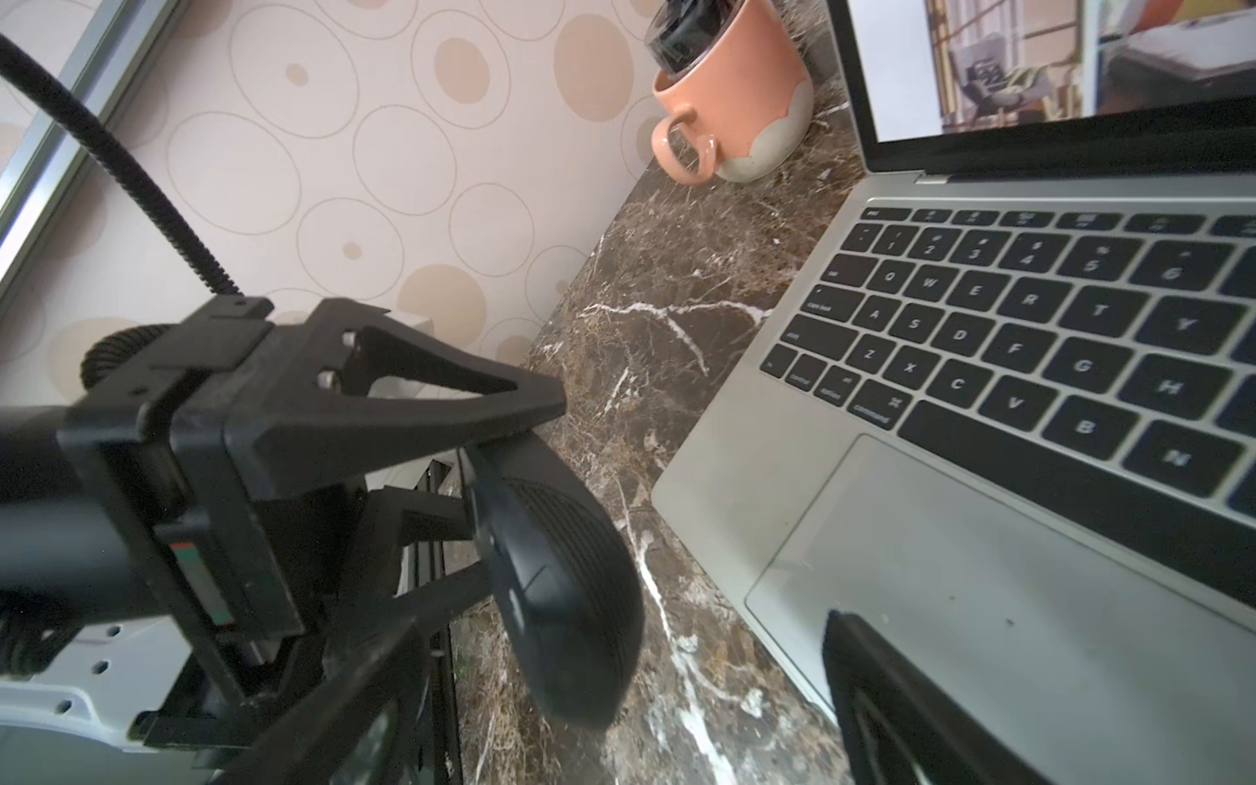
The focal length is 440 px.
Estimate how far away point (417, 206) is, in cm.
50.7
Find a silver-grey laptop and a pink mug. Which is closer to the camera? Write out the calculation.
Silver-grey laptop: at (965, 459), depth ≈ 15.3 cm
Pink mug: at (739, 102), depth ≈ 29.0 cm
Compare the depths: 15.3 < 29.0
Closer: silver-grey laptop
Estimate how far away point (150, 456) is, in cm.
9.0
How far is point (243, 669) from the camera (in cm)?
12.5
